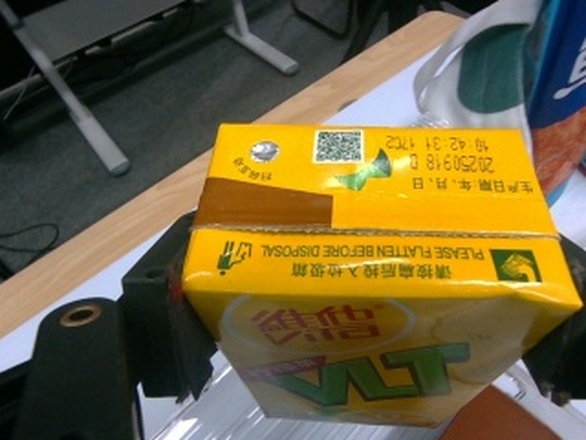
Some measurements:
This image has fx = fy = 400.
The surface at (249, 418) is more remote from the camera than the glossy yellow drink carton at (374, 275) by 201 mm.
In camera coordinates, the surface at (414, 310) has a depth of 71 mm.
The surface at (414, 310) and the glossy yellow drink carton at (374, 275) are 10 mm apart.
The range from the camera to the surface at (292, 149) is 86 mm.
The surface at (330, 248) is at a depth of 73 mm.
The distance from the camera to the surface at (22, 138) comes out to 1600 mm.
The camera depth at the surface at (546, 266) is 67 mm.
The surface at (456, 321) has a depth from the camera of 73 mm.
